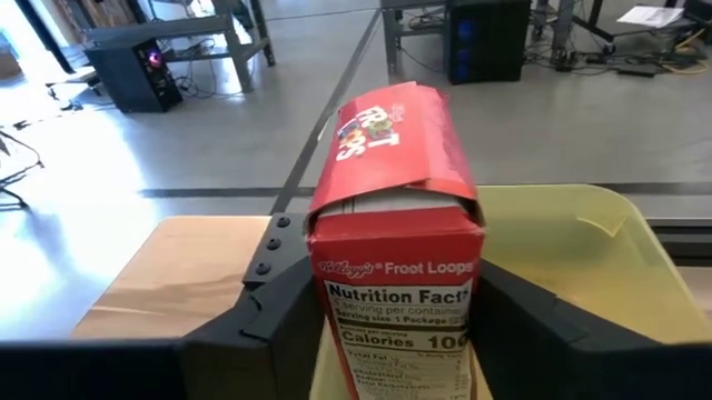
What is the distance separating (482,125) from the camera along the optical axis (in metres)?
1.993

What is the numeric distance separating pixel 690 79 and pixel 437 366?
2777 mm

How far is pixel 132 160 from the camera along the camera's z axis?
222.1 centimetres

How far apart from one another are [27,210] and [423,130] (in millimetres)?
2635

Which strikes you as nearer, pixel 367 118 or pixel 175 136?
pixel 367 118

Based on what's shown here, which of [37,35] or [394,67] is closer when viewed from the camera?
[394,67]

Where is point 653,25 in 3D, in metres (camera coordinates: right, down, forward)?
(1.945, -1.182, 2.357)

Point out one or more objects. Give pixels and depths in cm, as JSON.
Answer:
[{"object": "yellow bin", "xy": [579, 238], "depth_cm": 17.6}]

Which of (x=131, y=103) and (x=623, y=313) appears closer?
(x=623, y=313)

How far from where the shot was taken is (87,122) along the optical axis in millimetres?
2804

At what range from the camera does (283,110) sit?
245.8 cm

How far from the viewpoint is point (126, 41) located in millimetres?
2502

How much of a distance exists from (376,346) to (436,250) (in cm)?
3.5

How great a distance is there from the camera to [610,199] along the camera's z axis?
0.162 meters

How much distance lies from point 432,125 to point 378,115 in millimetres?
14

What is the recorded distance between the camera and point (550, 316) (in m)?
0.067

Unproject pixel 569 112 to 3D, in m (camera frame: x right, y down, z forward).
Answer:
(1.143, -0.496, 1.948)

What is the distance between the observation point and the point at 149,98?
2662 mm
